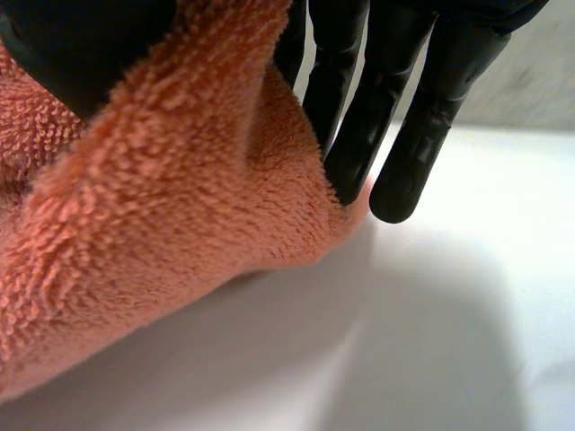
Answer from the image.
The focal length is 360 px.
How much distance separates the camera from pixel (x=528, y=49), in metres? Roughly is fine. Close to 0.50 m.
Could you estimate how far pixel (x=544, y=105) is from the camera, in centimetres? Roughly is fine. It's about 51 cm away.
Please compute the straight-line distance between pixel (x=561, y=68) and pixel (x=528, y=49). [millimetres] About 50 mm, straight-line.
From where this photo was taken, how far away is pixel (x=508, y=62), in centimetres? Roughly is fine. It's 51 cm away.
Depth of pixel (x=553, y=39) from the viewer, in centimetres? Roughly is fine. 48 cm from the camera.
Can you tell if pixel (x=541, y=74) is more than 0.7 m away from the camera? No.
